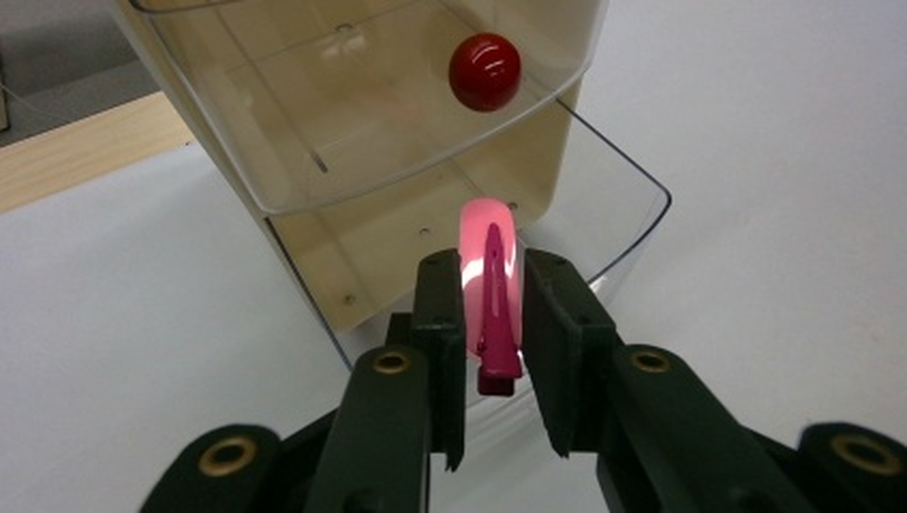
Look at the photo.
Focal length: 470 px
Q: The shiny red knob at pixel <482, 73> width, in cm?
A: It's about 1.6cm across.
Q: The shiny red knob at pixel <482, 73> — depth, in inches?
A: About 4.1in.
